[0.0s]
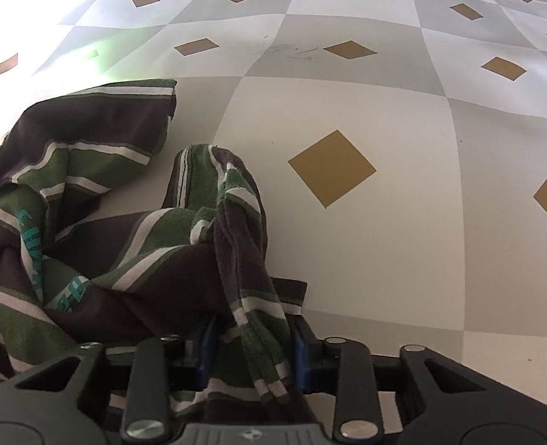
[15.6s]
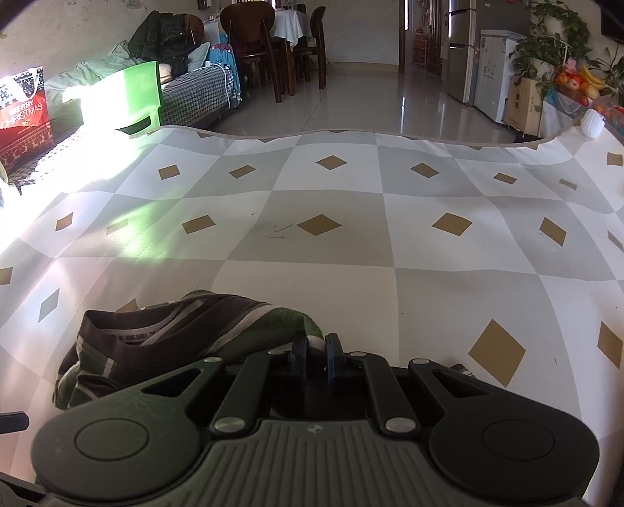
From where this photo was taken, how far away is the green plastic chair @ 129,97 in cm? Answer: 58.3 cm.
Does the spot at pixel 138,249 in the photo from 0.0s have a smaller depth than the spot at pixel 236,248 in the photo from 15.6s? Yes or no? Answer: Yes.
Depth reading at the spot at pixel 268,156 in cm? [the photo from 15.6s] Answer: 55.2 cm.
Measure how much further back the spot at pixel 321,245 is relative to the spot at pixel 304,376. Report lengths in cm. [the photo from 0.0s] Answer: 10.3 cm.
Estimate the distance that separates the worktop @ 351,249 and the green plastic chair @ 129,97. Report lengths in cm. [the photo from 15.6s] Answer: 77.8 cm.
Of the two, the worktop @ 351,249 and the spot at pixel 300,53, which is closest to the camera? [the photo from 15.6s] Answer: The worktop @ 351,249.
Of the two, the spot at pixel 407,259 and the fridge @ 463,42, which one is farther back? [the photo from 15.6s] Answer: The fridge @ 463,42.
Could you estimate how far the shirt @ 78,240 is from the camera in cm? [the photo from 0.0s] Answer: 18.8 cm.
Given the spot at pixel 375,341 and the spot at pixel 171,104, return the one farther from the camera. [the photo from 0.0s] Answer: The spot at pixel 171,104.
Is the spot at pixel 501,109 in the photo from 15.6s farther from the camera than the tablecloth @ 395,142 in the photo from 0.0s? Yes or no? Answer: Yes.
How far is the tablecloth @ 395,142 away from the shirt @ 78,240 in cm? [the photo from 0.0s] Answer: 20.9 cm.
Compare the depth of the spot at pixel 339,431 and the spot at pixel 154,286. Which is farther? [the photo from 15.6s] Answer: The spot at pixel 154,286.
